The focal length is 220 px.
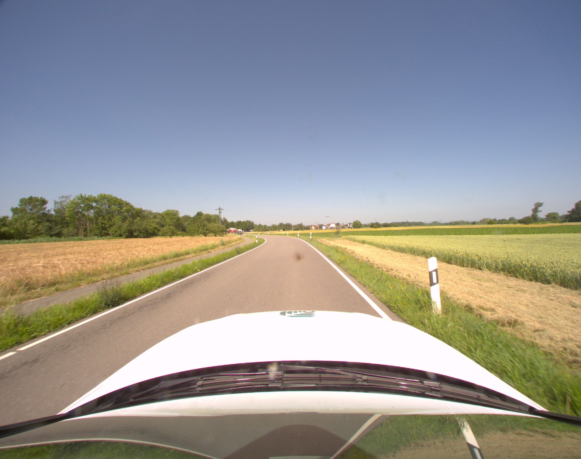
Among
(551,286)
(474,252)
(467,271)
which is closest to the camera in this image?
(551,286)

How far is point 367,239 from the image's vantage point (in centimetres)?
2878

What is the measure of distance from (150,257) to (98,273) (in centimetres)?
421

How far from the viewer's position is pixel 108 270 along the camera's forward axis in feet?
35.0

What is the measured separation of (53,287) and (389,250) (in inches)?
777

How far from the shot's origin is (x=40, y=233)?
2580 inches

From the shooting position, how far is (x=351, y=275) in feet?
22.6

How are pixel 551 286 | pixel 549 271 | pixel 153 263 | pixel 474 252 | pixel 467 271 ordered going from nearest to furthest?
pixel 551 286 < pixel 549 271 < pixel 467 271 < pixel 474 252 < pixel 153 263

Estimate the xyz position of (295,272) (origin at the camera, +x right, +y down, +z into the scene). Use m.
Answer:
(0.05, 1.53, 7.60)

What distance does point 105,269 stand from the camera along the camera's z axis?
35.1 feet

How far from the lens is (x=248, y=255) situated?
48.3 feet

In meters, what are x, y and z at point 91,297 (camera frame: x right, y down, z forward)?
(-4.66, 1.56, 4.98)

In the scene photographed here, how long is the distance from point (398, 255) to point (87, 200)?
104 meters

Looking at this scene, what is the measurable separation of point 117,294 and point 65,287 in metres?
4.70

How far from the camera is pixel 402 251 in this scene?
18221 mm

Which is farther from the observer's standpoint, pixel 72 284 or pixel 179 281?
pixel 72 284

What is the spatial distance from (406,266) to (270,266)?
22.4 ft

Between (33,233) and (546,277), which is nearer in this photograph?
(546,277)

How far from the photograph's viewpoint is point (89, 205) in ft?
258

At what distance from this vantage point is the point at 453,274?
30.1 ft

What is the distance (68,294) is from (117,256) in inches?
339

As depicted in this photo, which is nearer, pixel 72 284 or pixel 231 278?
pixel 231 278

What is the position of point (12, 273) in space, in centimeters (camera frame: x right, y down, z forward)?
(-1149, 181, 884)
